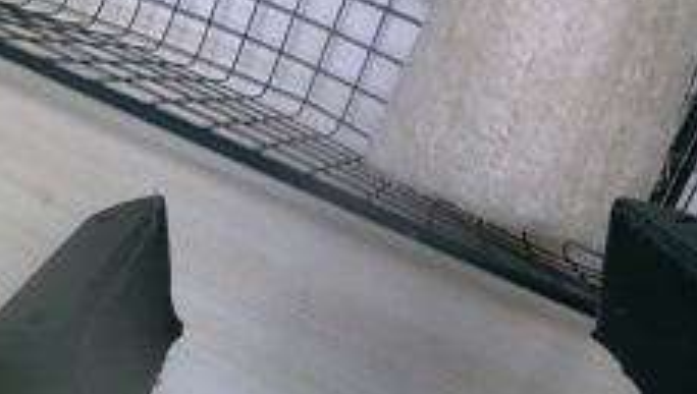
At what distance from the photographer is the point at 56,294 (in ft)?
0.23

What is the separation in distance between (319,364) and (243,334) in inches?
1.08

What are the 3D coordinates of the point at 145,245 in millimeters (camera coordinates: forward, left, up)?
(88, 27, -7)

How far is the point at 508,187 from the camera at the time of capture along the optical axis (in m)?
0.14

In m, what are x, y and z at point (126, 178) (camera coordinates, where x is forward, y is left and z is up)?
(0.226, 0.076, 0.006)

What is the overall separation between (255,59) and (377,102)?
4.3 centimetres

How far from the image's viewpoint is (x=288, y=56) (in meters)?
0.21

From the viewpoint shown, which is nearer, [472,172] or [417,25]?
[472,172]

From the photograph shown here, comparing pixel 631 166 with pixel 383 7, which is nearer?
pixel 631 166

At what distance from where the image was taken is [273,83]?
214 millimetres

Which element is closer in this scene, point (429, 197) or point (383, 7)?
point (429, 197)

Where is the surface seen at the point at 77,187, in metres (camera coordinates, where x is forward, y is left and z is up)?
(0.229, 0.095, 0.003)

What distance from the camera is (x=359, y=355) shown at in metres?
0.21

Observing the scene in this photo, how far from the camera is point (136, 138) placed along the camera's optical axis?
0.736ft

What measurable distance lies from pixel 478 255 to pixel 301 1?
119 mm

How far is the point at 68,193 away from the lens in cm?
23.0

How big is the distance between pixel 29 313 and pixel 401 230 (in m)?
0.07

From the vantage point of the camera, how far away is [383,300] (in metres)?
0.21

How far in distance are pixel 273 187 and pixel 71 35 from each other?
0.291 feet

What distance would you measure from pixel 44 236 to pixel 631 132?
19.3cm

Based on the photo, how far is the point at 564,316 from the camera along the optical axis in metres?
0.20
